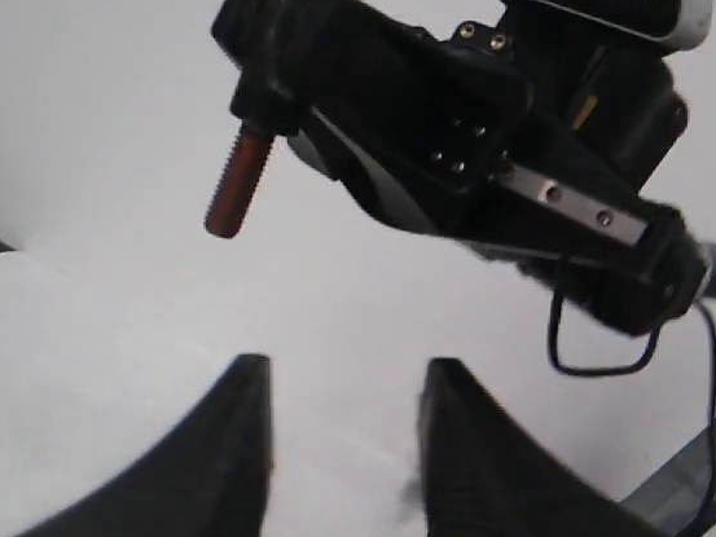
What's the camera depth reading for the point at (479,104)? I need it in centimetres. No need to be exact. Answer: 18 centimetres
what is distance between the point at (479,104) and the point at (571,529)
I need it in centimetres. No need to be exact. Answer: 13 centimetres
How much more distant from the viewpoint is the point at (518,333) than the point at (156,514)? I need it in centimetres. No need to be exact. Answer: 60 centimetres
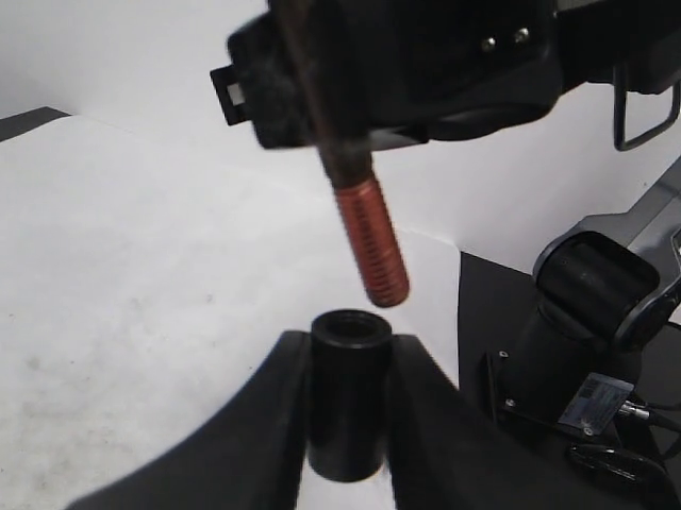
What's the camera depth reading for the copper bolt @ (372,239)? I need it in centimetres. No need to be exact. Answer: 10 centimetres
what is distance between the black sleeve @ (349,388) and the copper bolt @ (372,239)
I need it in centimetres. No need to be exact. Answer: 3 centimetres
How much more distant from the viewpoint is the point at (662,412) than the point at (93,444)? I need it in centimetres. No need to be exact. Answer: 14 centimetres
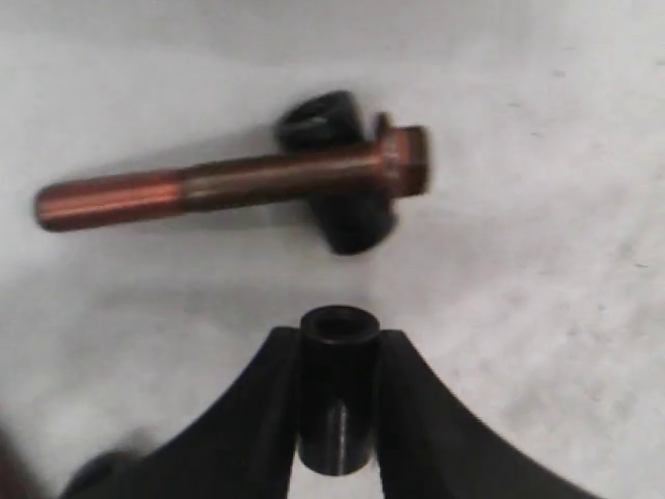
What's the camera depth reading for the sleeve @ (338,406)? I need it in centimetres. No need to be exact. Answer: 10 centimetres
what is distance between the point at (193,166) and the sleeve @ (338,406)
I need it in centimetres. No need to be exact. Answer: 6 centimetres
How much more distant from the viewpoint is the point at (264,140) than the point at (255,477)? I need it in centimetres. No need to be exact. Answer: 6 centimetres
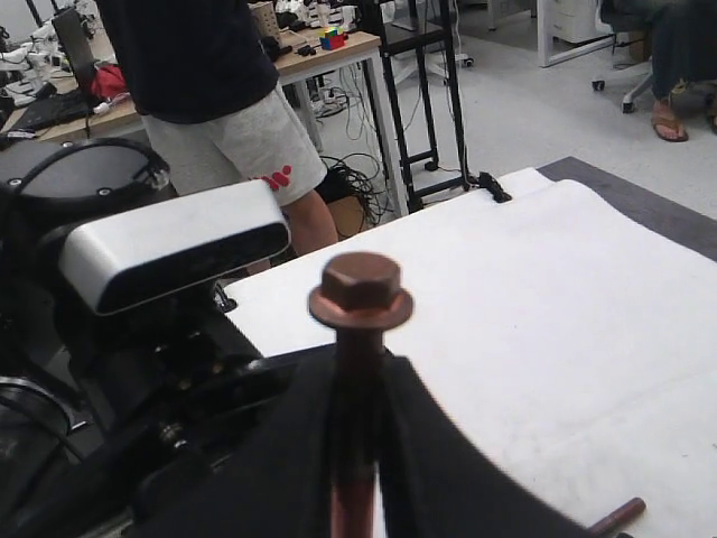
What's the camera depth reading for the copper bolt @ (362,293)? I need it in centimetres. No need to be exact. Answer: 10 centimetres
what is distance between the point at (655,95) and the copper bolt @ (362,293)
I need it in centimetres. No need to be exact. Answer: 265 centimetres
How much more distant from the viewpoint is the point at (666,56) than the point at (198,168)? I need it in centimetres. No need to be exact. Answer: 100 centimetres
